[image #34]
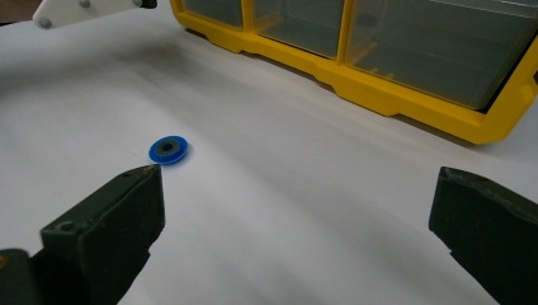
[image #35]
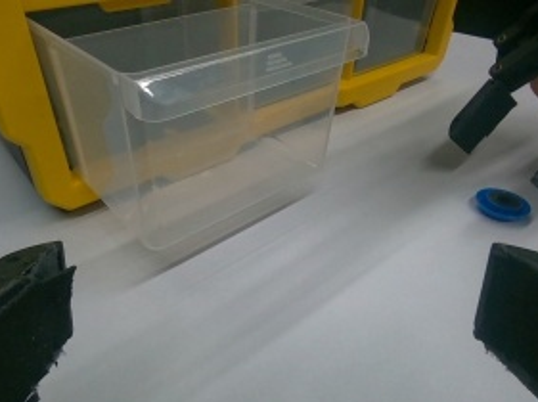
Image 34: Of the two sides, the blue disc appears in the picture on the left.
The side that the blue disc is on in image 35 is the right.
